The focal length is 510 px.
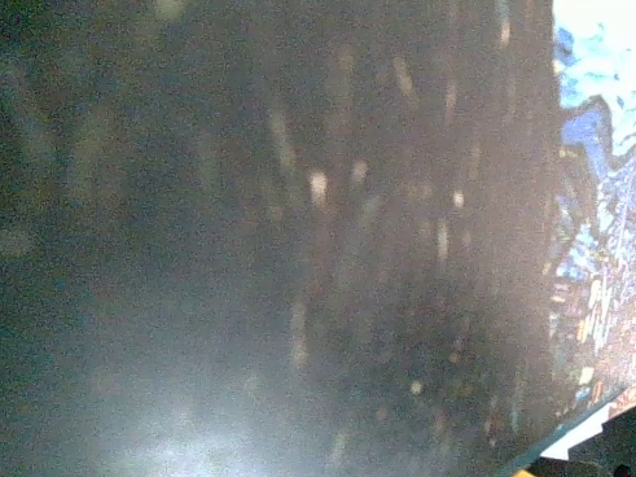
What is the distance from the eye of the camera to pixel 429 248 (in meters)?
0.049

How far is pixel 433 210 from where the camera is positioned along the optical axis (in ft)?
0.160

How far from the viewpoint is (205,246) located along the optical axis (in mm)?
37

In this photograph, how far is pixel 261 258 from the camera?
0.039 meters

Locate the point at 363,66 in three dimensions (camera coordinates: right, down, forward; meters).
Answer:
(0.004, -0.014, 0.042)

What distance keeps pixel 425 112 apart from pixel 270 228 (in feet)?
0.061

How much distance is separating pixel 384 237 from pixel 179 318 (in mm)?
19

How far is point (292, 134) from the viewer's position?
4.0 centimetres

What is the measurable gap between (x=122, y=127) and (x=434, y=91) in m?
0.027

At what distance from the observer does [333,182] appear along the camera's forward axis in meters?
0.042

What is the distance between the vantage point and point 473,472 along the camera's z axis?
58 millimetres

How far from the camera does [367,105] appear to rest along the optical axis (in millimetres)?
43

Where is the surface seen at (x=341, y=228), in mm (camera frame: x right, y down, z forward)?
(2, -1, 43)

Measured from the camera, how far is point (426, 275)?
0.163ft

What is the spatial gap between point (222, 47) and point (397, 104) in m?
0.016

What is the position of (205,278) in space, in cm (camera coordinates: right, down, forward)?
(-0.8, 0.3, 3.7)
